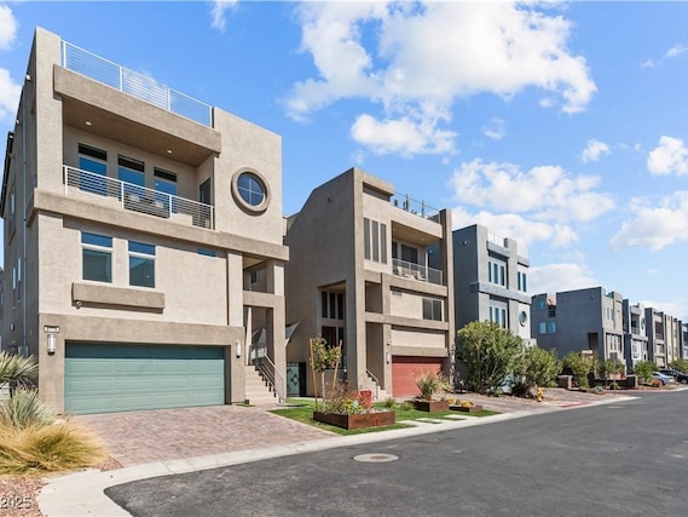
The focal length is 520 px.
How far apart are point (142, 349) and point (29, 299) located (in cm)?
415

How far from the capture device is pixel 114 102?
63.4 feet

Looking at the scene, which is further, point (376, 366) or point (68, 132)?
point (376, 366)

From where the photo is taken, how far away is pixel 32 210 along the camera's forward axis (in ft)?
57.5

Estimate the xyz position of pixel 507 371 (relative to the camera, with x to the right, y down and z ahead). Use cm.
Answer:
(997, 687, 3168)

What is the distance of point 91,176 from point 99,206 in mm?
2168

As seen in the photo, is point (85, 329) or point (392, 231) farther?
point (392, 231)

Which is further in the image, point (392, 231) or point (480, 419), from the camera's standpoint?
point (392, 231)

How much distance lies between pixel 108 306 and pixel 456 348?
76.1 feet

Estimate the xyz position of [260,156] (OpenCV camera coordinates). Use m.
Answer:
(-3.90, -4.75, 24.42)

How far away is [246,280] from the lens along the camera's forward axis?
32.0 metres

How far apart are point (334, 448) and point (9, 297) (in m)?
19.6

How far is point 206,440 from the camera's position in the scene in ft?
45.7

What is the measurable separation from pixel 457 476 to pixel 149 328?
1300 centimetres

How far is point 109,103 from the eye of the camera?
62.8ft

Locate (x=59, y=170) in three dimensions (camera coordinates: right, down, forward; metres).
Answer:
(-9.73, -3.02, 17.93)

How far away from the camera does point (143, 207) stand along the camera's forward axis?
2077 cm

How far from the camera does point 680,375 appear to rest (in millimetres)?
62200

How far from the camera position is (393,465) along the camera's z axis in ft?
36.7

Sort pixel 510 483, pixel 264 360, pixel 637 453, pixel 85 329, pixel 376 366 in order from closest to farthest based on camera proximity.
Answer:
1. pixel 510 483
2. pixel 637 453
3. pixel 85 329
4. pixel 264 360
5. pixel 376 366

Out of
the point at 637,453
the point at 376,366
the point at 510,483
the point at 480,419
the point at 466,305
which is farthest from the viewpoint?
the point at 466,305

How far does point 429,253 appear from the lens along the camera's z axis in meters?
38.1

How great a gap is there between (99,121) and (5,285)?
43.4 ft
